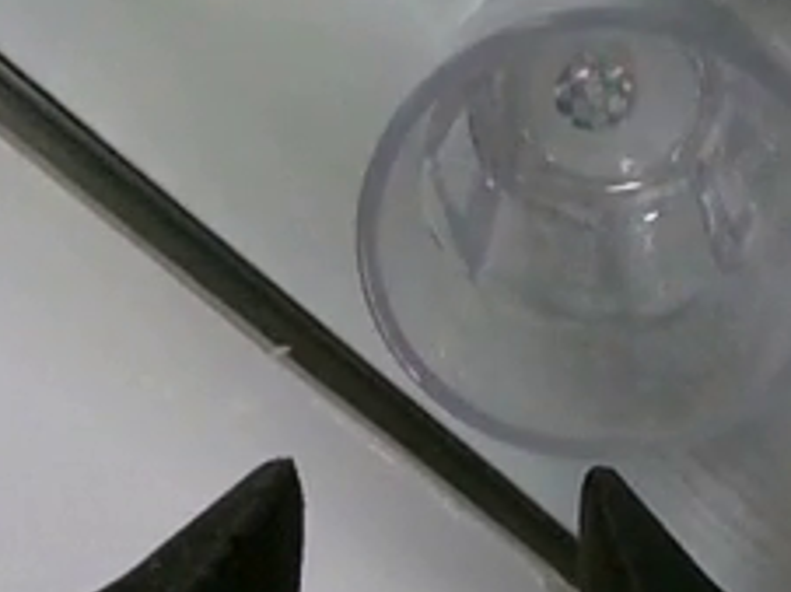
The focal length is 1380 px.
Teleop here, how wide is the cup at <607, 232> so I can set the jaws (mm)?
Probably around 88 millimetres.
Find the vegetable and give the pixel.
The camera can't see the vegetable from here.
